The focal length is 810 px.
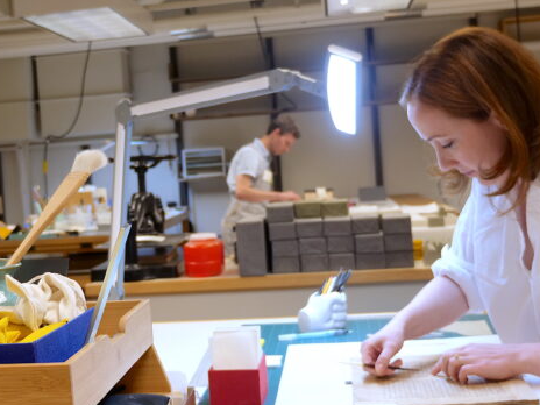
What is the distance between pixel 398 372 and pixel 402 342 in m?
0.07

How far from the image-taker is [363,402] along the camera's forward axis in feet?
5.21

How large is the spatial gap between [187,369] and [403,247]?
2.16 metres

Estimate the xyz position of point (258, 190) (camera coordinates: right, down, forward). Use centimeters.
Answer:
(-9, -9, 579)

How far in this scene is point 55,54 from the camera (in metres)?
10.1

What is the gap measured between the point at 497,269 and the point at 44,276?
1.10 m

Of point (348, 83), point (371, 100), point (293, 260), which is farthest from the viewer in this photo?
point (371, 100)

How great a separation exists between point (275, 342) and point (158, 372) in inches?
39.3

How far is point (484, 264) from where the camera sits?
1.95 meters

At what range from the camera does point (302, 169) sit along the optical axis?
10.2 meters

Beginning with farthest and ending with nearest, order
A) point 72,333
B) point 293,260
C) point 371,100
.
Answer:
point 371,100, point 293,260, point 72,333

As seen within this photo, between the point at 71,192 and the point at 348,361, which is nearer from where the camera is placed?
the point at 71,192

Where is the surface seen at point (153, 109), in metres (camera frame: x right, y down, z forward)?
(-0.22, -0.18, 1.54)

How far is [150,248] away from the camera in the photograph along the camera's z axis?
4.32 metres

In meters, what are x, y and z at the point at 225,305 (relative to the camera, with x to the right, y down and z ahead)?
(-0.23, 0.51, 4.04)

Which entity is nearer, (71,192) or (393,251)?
(71,192)

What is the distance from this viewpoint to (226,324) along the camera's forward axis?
95.9 inches

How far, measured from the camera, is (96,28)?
6013 mm

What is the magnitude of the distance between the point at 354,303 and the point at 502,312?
2085 millimetres

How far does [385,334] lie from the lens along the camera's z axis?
1.84m

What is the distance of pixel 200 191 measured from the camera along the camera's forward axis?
10173 millimetres

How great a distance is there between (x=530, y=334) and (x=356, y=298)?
2121mm

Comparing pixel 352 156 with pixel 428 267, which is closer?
pixel 428 267
